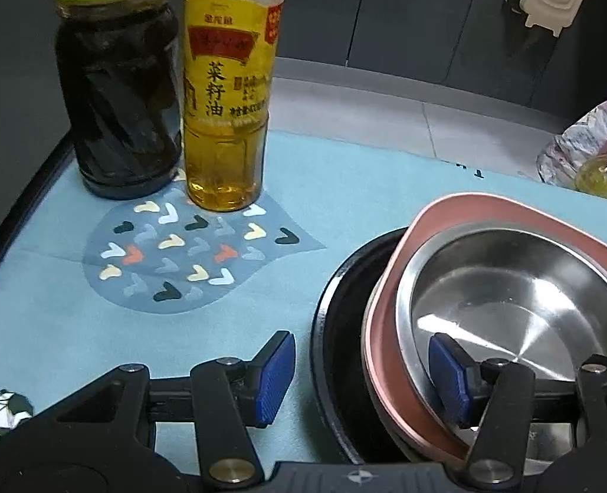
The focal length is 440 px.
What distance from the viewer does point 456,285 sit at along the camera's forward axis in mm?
191

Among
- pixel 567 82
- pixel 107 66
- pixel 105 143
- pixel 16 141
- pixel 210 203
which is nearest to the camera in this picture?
pixel 107 66

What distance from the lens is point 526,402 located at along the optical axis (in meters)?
0.08

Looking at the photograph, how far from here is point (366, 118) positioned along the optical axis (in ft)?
4.51

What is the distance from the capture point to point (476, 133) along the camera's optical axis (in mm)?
1420

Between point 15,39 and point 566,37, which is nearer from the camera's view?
point 15,39

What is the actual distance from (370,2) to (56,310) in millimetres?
1319

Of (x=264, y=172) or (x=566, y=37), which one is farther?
(x=566, y=37)

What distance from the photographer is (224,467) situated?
6.4 centimetres

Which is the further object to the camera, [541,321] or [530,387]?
[541,321]

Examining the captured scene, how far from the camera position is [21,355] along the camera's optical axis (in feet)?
0.68

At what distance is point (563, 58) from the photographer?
1238 mm

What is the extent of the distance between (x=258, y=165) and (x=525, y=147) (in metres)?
1.42

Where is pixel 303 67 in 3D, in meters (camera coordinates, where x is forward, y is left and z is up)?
(1.427, 0.011, 0.608)

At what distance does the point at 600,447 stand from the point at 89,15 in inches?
10.72

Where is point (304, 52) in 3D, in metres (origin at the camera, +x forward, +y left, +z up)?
(1.382, 0.011, 0.646)

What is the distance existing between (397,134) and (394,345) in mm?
1282

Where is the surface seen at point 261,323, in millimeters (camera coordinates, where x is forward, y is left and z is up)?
(244, 24, -43)

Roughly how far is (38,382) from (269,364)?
0.16 metres

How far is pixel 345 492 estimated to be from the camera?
57 millimetres

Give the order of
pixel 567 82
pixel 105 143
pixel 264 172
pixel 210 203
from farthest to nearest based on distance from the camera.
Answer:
pixel 567 82
pixel 264 172
pixel 210 203
pixel 105 143

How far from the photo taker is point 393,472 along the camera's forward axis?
2.38 inches

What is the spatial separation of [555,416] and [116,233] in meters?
0.27
